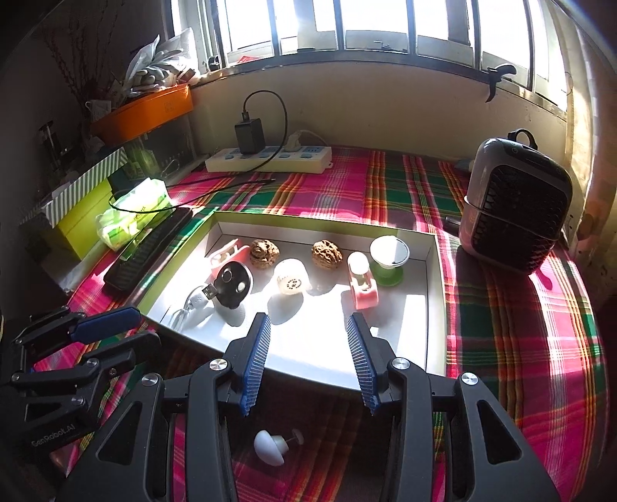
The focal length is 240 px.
Input: If the power strip and the pink clip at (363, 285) were towed in a line straight toward the camera, would the power strip be in front?
Output: no
Input: If the camera faces along -z, as in OpenGL, which would have the larger z coordinate, the power strip or the pink clip?
Output: the pink clip
Input: Scanning the photo from top to bottom, do you reach the power strip before the pink clip?
Output: yes
Input: Which of the power strip or the pink clip would a wiper moving downward from the image's top border reach sooner?
Output: the power strip
